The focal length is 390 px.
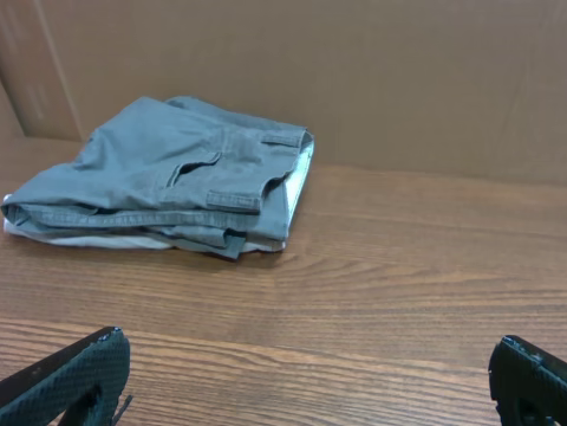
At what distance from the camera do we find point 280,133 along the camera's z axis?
481mm

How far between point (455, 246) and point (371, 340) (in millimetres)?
180

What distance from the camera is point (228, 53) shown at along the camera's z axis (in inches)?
21.48

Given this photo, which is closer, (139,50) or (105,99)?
(139,50)

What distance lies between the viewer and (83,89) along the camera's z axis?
0.614m

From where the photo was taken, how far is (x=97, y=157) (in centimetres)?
45.7

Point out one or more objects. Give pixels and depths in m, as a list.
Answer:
- grey garment [164,178]: 0.385 m

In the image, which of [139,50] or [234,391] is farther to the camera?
[139,50]

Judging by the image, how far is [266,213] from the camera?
36.1cm

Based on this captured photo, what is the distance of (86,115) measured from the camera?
2.096ft

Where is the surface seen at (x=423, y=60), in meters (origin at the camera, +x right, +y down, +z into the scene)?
(0.190, -0.206, 0.506)

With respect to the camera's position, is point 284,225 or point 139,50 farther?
point 139,50

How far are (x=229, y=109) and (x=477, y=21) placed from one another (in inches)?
14.23

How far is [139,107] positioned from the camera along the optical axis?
522mm

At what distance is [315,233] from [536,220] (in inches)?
11.57

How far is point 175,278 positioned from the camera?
0.368 metres

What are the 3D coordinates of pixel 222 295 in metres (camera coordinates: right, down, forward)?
(-0.054, 0.074, 0.349)

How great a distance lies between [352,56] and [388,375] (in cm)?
41.3
